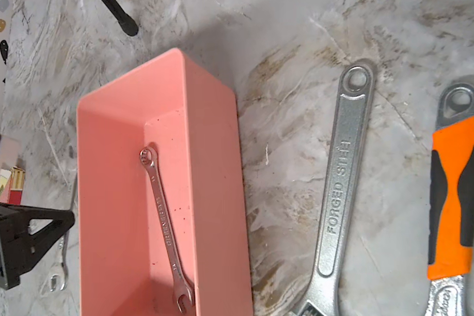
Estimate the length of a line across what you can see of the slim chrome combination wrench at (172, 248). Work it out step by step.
Real span ≈ 17.6 cm
Endpoints: (148, 145), (187, 310)
Span in pixels = √((187 − 148)² + (310 − 145)²) = 170 px
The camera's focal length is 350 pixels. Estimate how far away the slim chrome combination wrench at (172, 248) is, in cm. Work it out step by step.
Distance = focal length × real span / span in pixels = 350 × 17.6 / 170 = 36.2 cm
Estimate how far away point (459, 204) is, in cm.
22.0
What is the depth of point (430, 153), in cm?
24.4
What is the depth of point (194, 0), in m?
0.389
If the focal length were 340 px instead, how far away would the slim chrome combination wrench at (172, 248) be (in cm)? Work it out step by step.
Distance = focal length × real span / span in pixels = 340 × 17.6 / 170 = 35.2 cm
